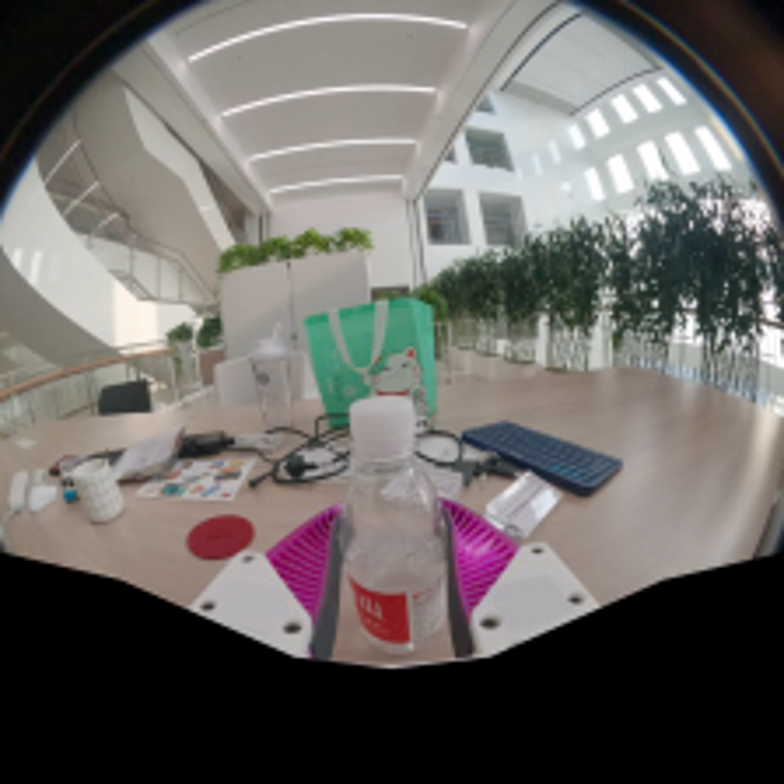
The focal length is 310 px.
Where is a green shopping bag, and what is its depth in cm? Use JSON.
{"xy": [386, 348], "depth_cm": 59.6}
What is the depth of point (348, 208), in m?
7.39
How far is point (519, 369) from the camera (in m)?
3.07
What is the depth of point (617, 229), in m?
1.71
